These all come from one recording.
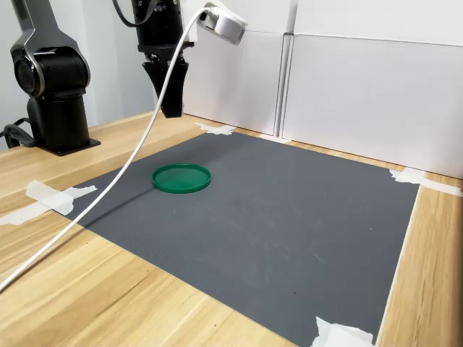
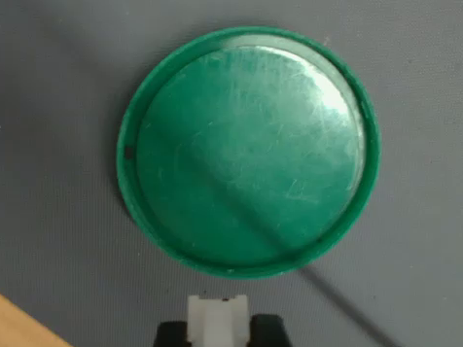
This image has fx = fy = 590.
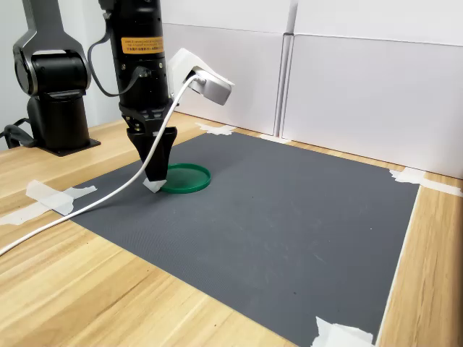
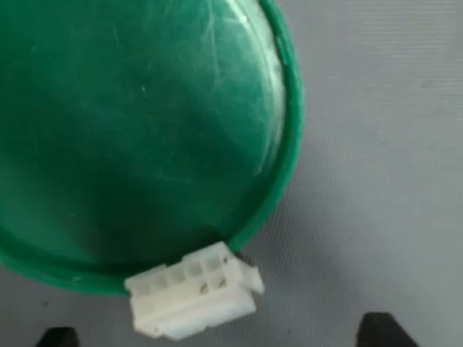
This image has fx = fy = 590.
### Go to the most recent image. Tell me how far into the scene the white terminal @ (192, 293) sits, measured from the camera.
Around 127 mm.

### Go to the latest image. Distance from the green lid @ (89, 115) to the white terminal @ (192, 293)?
I get 44 mm.

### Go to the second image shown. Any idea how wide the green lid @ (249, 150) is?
86 mm or so.

